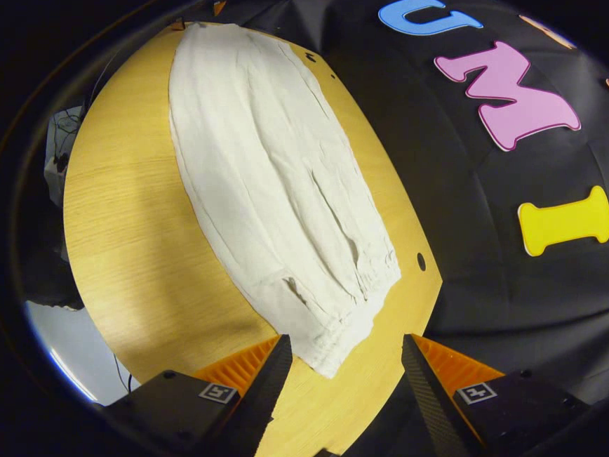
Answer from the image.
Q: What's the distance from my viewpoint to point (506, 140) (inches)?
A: Depth: 15.5 inches.
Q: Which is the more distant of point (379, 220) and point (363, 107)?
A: Point (363, 107), I'd say.
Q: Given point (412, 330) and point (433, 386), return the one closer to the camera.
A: Pretty sure it's point (433, 386).
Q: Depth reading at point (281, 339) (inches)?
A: Roughly 5.2 inches from the viewpoint.
